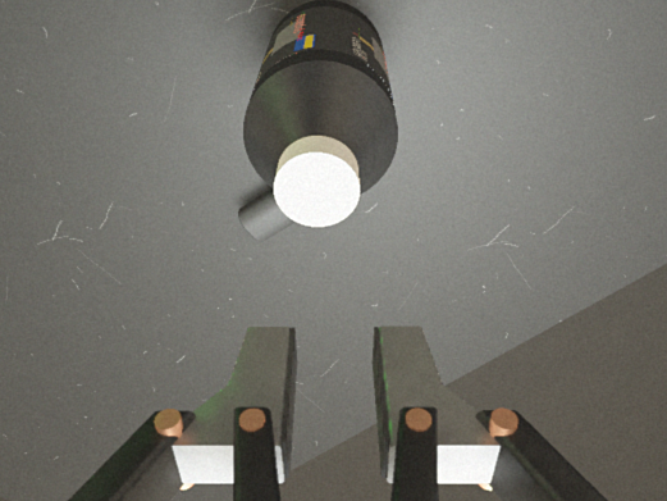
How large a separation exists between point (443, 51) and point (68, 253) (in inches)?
11.18

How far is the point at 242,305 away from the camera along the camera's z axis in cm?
41.3

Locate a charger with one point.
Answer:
(264, 217)

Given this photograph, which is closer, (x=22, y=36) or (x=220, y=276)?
(x=22, y=36)

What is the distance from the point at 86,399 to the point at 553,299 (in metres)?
0.403

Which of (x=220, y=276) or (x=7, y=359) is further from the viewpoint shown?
(x=7, y=359)

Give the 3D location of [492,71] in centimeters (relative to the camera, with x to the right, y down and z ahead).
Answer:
(8.7, -9.9, 30.3)

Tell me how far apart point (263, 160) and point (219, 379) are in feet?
0.974

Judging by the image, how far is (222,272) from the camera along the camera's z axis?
1.289ft

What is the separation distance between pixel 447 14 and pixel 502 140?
0.270 feet

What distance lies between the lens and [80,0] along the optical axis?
28.2 cm

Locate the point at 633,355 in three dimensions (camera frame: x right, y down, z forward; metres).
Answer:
(0.730, 0.256, 1.345)

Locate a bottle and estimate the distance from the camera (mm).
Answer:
[321,112], 199 mm

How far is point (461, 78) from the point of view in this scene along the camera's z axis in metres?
0.306

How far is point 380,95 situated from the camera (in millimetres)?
212

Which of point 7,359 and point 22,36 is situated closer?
point 22,36

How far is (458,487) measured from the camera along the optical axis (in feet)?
5.657

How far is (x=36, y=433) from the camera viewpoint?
0.518 m

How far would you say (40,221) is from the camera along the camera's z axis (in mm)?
367
